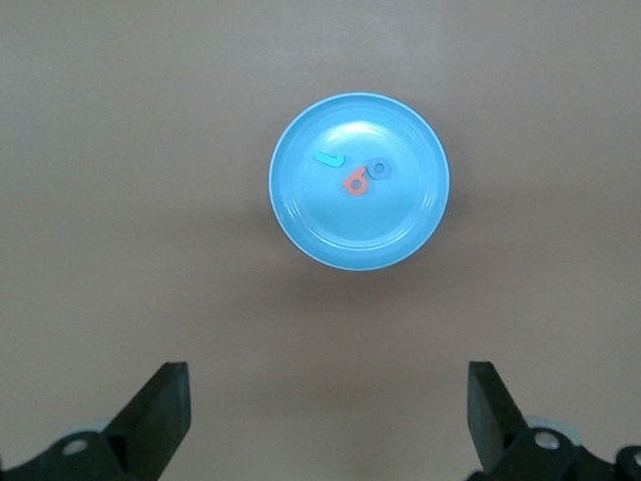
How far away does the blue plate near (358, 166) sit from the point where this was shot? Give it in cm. 53.3
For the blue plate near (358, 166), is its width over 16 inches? No.
